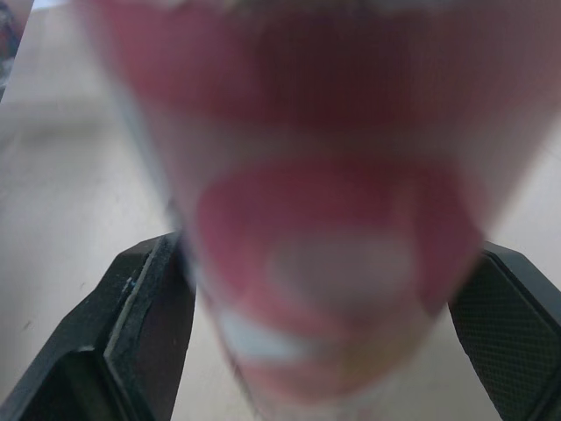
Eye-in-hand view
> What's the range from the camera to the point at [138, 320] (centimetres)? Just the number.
5.9
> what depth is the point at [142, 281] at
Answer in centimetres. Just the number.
6.5
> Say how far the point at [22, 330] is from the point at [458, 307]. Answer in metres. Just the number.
0.176
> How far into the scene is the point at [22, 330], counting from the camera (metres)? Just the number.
0.152
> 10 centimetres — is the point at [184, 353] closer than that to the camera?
Yes
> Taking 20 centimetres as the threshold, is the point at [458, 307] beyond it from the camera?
No
